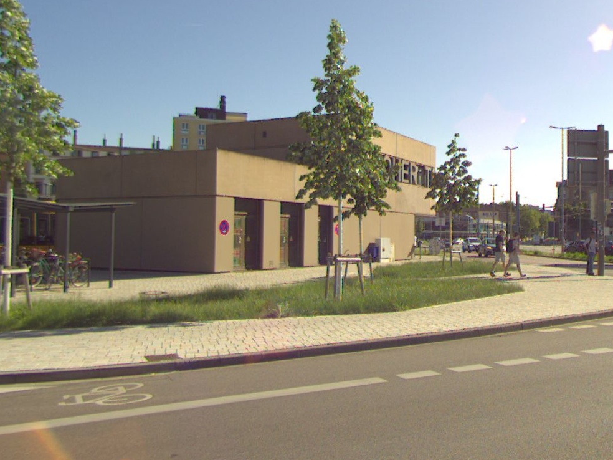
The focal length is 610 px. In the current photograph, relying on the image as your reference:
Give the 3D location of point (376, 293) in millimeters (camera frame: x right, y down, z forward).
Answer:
(1440, 1245, 12423)

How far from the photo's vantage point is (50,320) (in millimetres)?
11410

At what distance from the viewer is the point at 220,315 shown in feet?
37.7

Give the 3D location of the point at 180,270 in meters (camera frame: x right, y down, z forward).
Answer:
(-4.51, 1.41, 23.78)

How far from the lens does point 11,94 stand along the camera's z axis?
41.2ft

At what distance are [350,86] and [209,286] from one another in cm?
724

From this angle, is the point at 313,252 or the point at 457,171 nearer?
the point at 457,171

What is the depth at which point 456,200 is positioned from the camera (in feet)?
84.7

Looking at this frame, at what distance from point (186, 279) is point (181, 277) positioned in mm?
468

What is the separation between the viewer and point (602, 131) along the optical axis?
24.9m

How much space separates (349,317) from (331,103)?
4.95 meters

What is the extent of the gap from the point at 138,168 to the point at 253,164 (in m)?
4.53

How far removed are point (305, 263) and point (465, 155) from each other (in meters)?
8.35

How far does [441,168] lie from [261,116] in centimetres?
1265

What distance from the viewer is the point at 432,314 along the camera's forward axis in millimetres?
10360

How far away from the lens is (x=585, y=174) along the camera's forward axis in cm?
2495

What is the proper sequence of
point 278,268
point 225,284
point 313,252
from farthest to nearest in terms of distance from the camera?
point 313,252, point 278,268, point 225,284

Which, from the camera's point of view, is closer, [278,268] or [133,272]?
[133,272]

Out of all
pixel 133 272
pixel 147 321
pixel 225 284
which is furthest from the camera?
pixel 133 272

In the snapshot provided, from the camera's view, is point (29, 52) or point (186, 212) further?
point (186, 212)

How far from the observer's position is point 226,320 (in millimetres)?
10763

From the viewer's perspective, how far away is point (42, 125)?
12.8 metres

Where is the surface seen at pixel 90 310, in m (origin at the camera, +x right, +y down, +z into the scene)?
(-3.84, 1.39, 11.97)
